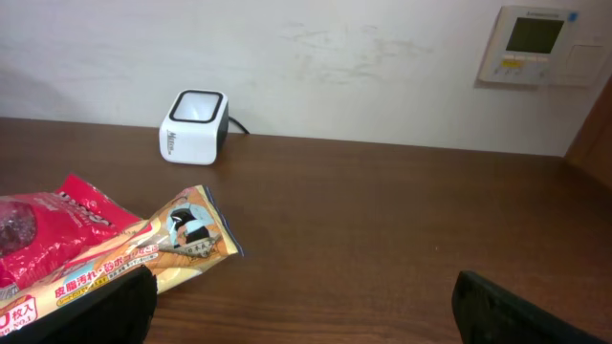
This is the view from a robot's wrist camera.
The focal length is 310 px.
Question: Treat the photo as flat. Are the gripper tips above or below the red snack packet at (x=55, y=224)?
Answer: The gripper tips appear below the red snack packet at (x=55, y=224) in the photo.

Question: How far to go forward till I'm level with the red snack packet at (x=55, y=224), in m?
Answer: About 0.161m.

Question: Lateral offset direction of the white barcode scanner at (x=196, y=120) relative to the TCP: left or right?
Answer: Left, judging by the image.

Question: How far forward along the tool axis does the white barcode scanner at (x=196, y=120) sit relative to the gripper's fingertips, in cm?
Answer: About 40.6cm along the axis.

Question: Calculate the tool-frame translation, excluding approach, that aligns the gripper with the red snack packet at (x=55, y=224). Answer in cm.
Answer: Go 22.6cm left and 8.9cm down.

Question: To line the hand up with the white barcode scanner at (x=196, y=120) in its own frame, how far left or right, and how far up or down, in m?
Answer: Move 0.172m left and 0.060m down.

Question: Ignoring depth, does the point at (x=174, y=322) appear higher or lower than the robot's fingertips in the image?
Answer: In the image, the point at (x=174, y=322) appears lower than the robot's fingertips.

